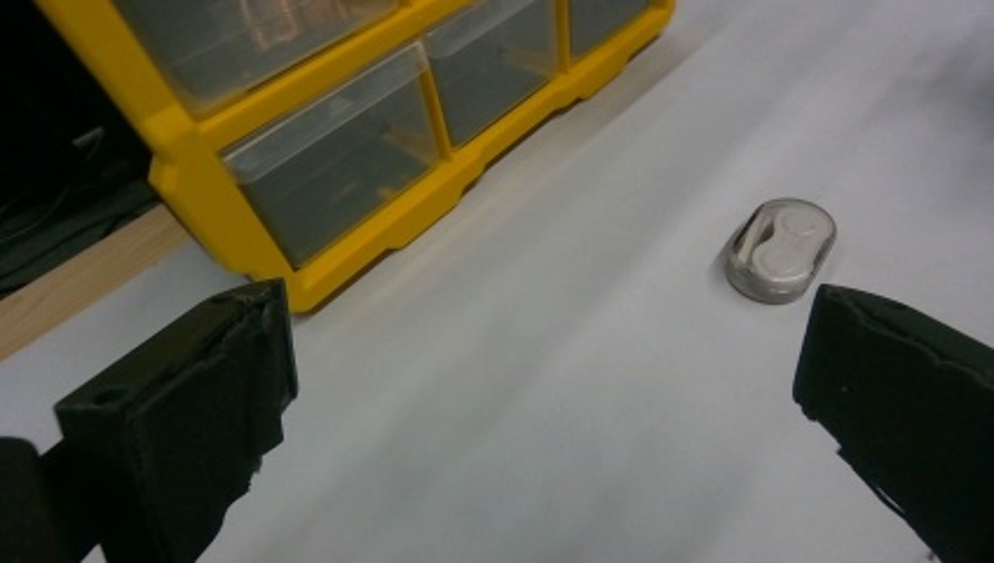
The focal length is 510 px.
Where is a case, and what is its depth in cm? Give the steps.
Location: (779, 249)
Edge pixels: (744, 225), (816, 273)
Apparent size = √((816 − 744)² + (273 − 225)²) = 87 px
Real size ≈ 4.1 cm
Depth = focal length × real size ÷ apparent size = 510 × 4.1 ÷ 87 = 24.0 cm
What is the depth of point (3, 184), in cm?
132.8
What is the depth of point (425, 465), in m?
0.23
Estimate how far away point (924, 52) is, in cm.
37.2
